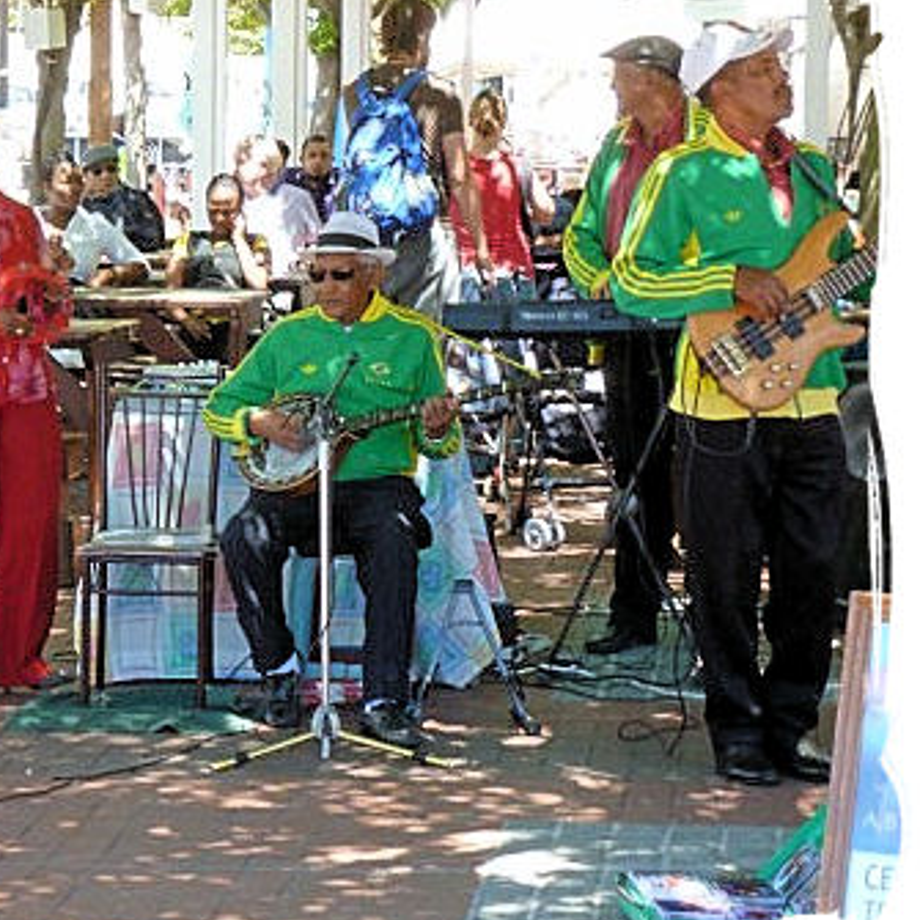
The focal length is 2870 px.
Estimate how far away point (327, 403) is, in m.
7.840
